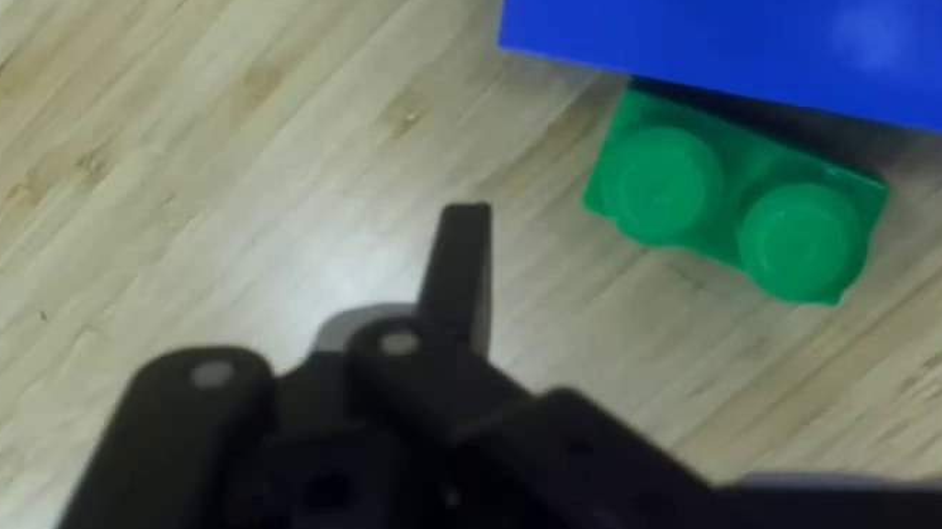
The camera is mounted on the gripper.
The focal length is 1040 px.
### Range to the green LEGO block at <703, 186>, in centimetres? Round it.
It's roughly 21cm from the lens.

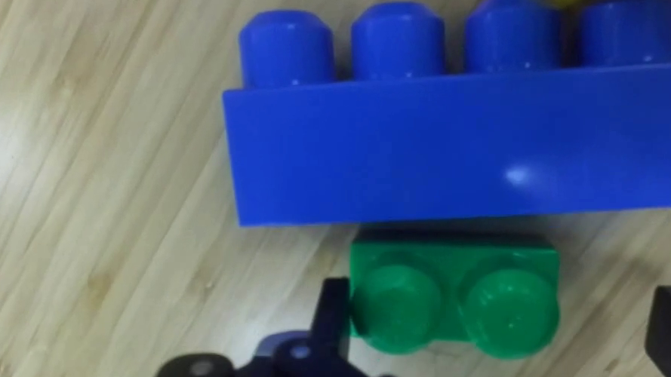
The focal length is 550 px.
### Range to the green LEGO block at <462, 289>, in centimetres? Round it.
It's roughly 16cm from the lens.

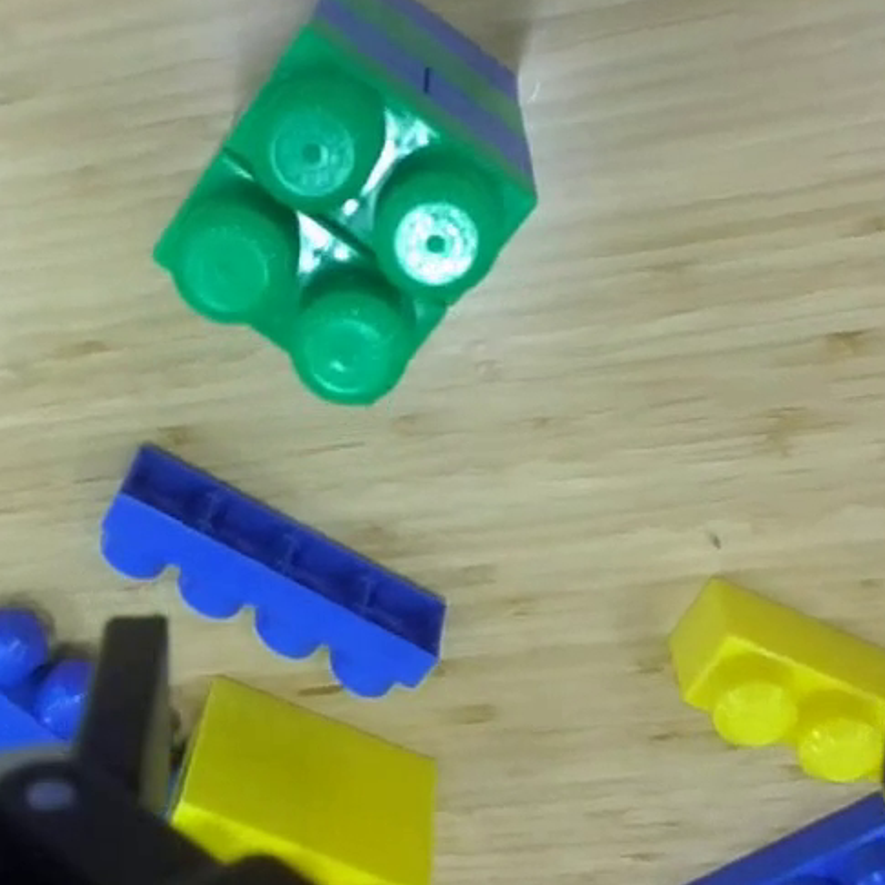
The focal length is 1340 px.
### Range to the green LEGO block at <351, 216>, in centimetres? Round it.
It's roughly 29cm from the lens.

